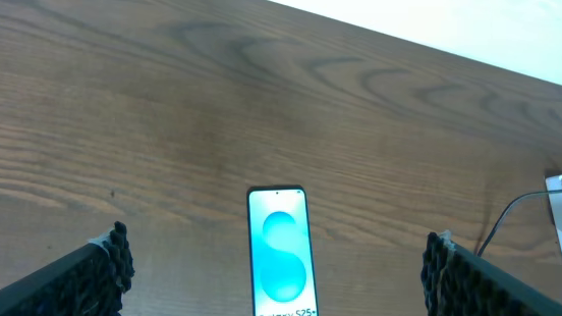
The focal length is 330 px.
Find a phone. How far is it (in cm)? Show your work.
Location: (283, 285)
Edges: (250, 256), (311, 252)
Apparent size = sqrt((311 - 250)^2 + (256 - 252)^2) = 61 px
Real size ≈ 7.4 cm
Depth = focal length * real size / apparent size = 330 * 7.4 / 61 = 40.0 cm
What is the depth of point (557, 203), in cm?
53.9
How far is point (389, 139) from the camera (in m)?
0.50
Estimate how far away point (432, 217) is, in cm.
47.5
